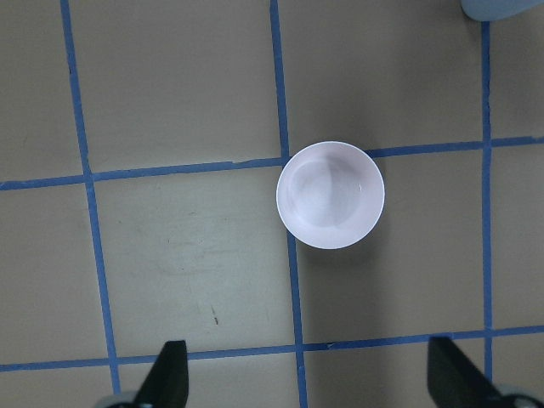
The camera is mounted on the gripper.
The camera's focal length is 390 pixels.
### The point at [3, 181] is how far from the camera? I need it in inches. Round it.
about 19 inches

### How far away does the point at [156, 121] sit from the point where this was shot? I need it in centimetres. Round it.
about 47 centimetres

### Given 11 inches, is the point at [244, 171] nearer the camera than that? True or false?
false

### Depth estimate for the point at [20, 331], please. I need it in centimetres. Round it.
about 51 centimetres

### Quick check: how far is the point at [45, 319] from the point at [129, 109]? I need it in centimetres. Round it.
about 29 centimetres

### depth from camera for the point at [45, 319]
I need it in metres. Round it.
about 0.50 metres

